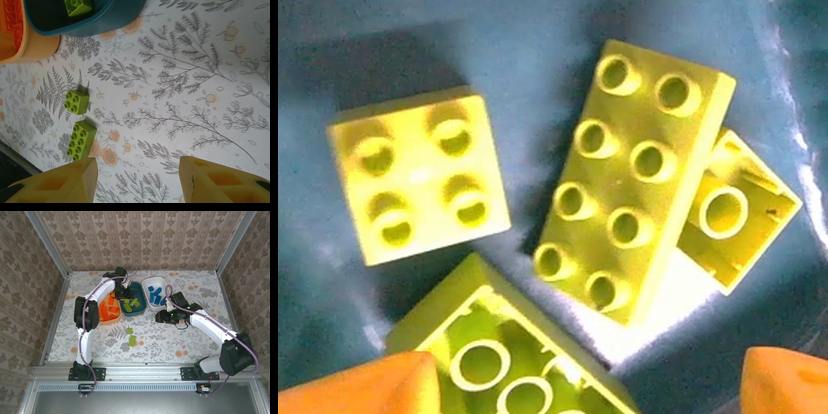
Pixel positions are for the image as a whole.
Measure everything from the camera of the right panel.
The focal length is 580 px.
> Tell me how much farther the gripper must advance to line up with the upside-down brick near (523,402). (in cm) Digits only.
3.5
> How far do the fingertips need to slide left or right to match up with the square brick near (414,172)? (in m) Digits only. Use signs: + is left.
0.036
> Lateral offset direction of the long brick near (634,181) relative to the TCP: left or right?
right
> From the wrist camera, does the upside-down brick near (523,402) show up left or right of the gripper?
left
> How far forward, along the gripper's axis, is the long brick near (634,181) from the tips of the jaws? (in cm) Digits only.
5.0
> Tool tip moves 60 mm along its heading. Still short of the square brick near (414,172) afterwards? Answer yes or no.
No
